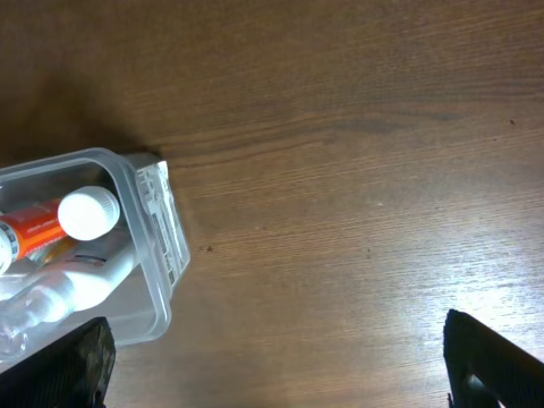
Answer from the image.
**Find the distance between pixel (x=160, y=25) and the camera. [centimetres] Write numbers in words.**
Twenty-nine centimetres.

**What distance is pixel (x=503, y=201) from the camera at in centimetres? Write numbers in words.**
Thirty-one centimetres.

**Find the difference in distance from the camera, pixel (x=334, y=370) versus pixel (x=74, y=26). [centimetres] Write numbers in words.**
Six centimetres.

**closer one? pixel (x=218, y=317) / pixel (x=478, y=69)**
Pixel (x=478, y=69).

